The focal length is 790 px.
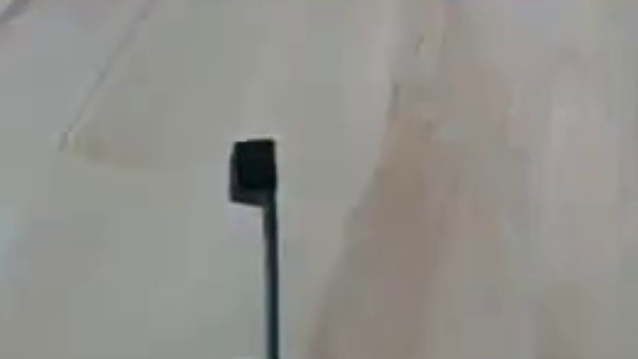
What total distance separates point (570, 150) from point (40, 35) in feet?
0.596

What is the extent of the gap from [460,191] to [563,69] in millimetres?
74

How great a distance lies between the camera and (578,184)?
0.826ft

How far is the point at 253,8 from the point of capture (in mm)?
300

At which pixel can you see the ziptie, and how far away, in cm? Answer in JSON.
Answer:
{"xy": [255, 174], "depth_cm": 12.8}

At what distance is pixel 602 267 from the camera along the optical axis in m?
0.230

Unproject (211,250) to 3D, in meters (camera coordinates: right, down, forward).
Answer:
(-0.031, 0.020, 0.219)

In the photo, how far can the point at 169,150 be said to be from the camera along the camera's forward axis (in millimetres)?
244

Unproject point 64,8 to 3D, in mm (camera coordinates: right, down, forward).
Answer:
(-95, -63, 289)

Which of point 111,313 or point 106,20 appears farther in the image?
point 106,20

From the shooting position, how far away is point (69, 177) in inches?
9.10

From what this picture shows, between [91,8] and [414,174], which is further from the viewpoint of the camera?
[91,8]

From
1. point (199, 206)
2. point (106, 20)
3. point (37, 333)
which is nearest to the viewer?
point (37, 333)

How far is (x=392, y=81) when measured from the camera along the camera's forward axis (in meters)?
0.277

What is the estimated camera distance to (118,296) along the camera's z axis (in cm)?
20.4

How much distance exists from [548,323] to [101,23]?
18.2 centimetres

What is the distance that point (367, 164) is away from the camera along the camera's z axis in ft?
0.816

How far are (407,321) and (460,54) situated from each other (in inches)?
4.61
